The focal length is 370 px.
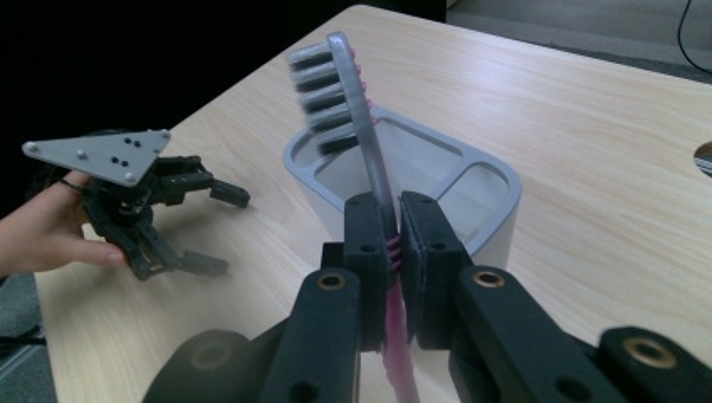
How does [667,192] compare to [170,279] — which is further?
[170,279]

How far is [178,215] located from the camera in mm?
411

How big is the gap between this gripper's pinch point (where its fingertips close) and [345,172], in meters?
0.146

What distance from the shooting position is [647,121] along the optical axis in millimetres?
327

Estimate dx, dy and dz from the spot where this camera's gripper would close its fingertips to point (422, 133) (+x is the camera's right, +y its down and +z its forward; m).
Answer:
(0.033, -0.049, 0.117)

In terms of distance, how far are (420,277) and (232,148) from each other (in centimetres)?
43.0

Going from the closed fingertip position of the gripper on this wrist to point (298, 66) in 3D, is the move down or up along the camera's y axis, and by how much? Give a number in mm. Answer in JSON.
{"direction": "up", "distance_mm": 42}

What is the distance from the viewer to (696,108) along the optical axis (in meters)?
0.323

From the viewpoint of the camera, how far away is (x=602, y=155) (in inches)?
12.50

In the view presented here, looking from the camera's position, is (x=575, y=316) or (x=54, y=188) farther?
(x=54, y=188)

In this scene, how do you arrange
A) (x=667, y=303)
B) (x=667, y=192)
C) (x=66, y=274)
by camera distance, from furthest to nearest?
(x=66, y=274)
(x=667, y=192)
(x=667, y=303)

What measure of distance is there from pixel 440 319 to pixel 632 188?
0.296 m

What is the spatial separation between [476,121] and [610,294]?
205 mm

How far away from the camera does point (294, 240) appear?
1.139ft

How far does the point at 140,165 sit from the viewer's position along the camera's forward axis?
0.927 ft

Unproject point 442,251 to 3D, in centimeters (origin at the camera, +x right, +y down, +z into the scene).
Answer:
(1.8, 1.0, 7.6)

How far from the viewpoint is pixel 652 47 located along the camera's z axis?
132.2 centimetres

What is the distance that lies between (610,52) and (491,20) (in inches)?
21.50

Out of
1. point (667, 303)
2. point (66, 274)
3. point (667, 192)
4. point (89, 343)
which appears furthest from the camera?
point (66, 274)

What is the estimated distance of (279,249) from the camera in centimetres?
34.6

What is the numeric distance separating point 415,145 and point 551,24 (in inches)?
67.26

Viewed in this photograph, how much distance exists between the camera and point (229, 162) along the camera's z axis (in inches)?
17.64

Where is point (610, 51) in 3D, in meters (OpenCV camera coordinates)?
(0.968, -0.568, 1.373)

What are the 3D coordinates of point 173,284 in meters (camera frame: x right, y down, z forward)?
(-0.176, 0.081, 0.352)

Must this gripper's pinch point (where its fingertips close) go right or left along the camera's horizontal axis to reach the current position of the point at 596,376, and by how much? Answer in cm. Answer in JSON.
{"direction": "right", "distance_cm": 2.3}

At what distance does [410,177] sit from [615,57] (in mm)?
1490
